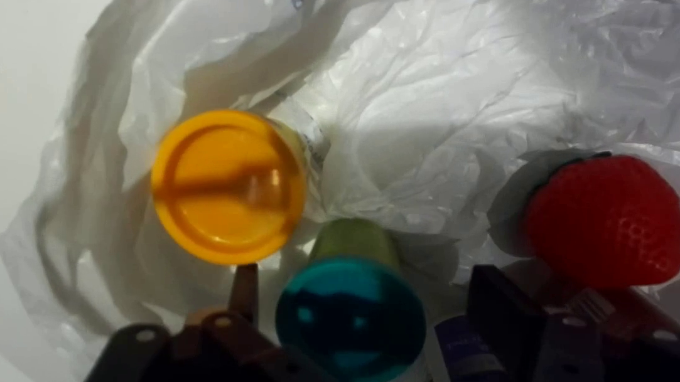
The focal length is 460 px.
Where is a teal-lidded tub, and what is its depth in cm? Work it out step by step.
Pixel: (351, 320)
Edge pixels: (303, 267), (423, 346)
Apparent span = sqrt((423 - 303)^2 + (346 - 267)^2) = 144 px
Real span ≈ 4.7 cm
Depth = focal length * real span / apparent span = 460 * 4.7 / 144 = 15.0 cm
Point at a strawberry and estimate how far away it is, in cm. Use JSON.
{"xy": [604, 221], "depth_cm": 14.1}
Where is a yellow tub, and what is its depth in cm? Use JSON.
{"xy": [228, 187], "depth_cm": 14.5}
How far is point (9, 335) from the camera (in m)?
0.264
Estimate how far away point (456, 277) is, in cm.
19.1
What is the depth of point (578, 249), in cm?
14.8
